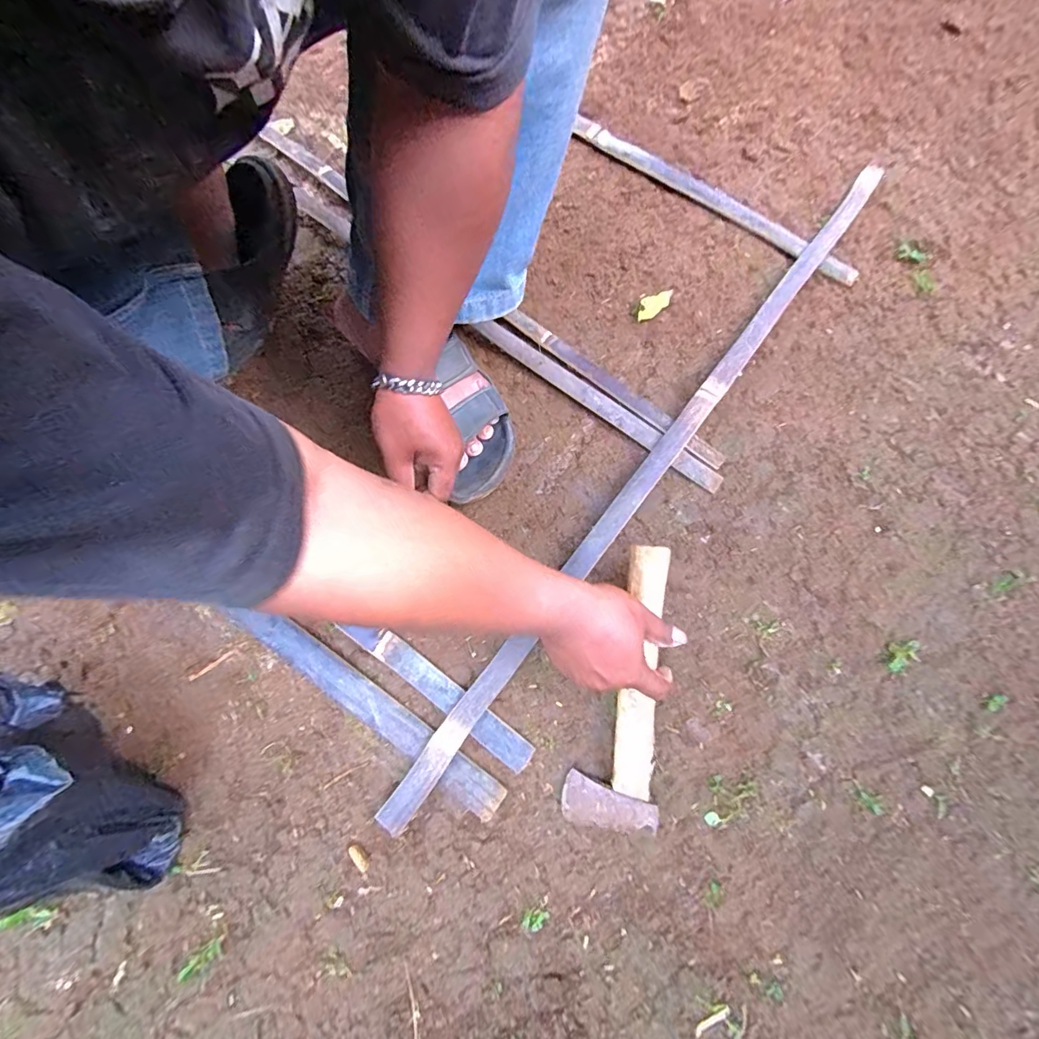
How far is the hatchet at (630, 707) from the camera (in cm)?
46.0
